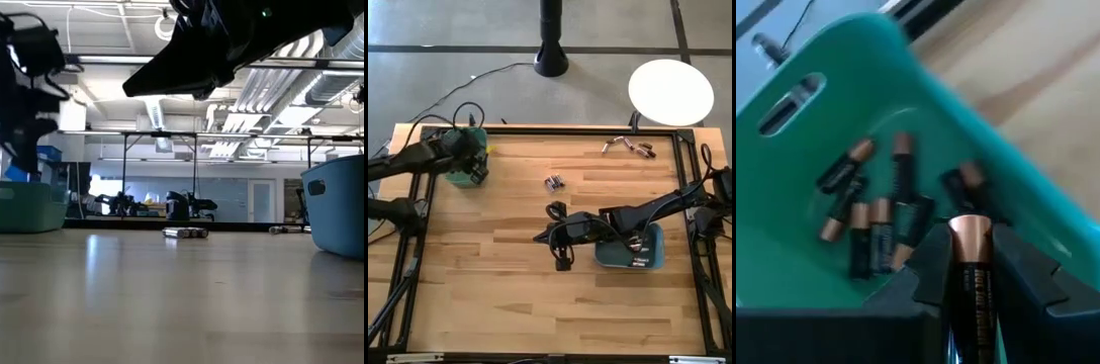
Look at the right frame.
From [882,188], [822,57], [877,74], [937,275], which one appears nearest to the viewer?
[937,275]

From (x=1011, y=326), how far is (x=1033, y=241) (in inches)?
4.85

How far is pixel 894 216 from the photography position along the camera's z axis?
0.703ft

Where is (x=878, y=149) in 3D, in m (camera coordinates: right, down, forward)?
(-0.027, -0.023, 0.234)

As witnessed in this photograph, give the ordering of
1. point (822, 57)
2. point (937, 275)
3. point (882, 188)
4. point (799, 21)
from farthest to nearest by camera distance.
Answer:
point (799, 21)
point (882, 188)
point (822, 57)
point (937, 275)

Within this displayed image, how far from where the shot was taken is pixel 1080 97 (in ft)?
0.672

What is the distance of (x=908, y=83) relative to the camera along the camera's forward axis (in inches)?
8.21

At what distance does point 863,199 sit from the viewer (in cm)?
22.8

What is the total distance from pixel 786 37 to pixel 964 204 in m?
1.528

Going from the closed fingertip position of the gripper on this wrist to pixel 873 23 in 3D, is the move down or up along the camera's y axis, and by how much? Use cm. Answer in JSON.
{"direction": "up", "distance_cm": 10.0}

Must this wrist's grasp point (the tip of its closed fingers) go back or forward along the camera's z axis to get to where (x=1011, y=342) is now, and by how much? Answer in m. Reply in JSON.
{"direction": "back", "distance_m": 0.030}

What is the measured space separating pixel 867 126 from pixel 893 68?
5.0 centimetres

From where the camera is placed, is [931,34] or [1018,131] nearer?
[1018,131]

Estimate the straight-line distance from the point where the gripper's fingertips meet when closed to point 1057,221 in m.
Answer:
0.094

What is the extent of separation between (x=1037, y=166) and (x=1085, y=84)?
6.3 centimetres

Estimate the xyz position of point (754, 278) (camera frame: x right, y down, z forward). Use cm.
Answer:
(-8.6, 5.1, 17.9)

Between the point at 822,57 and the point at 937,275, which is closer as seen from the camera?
the point at 937,275

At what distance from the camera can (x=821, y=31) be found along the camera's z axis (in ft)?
0.567

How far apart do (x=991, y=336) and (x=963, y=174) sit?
133mm

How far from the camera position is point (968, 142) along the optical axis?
8.28 inches

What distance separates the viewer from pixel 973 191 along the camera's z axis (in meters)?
0.201

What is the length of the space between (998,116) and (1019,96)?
1.9 centimetres

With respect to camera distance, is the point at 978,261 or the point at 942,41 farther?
the point at 942,41

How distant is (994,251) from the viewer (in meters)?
0.089

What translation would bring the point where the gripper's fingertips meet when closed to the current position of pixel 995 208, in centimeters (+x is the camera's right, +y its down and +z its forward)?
(2.8, -0.4, 8.9)

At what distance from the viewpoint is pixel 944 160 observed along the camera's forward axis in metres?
0.218

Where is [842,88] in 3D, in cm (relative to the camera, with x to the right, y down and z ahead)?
(-4.5, -5.7, 20.3)
